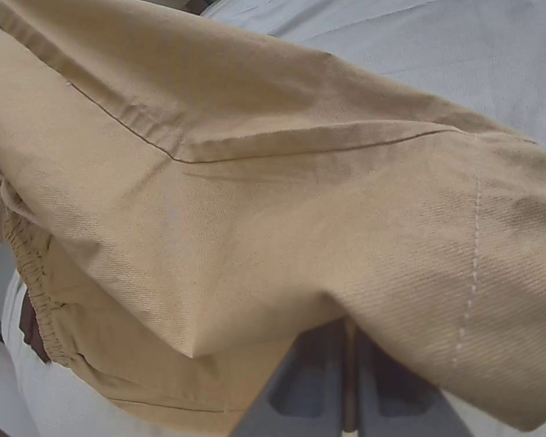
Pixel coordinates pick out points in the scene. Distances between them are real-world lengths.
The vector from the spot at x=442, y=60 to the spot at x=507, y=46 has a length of 7.3 centimeters.
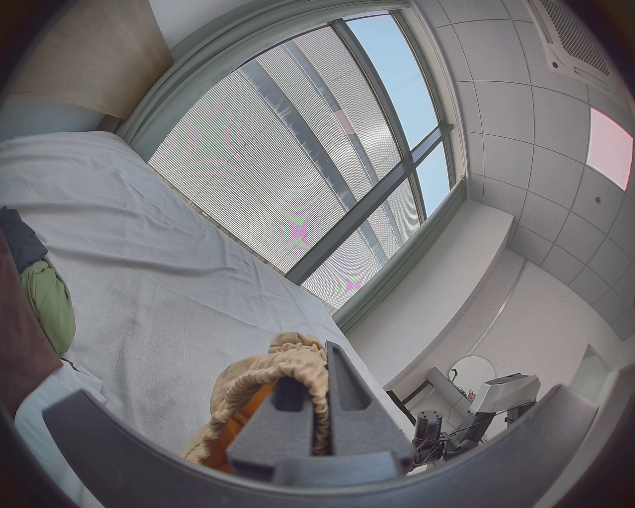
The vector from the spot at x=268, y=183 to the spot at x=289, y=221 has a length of 33.0 centimeters.
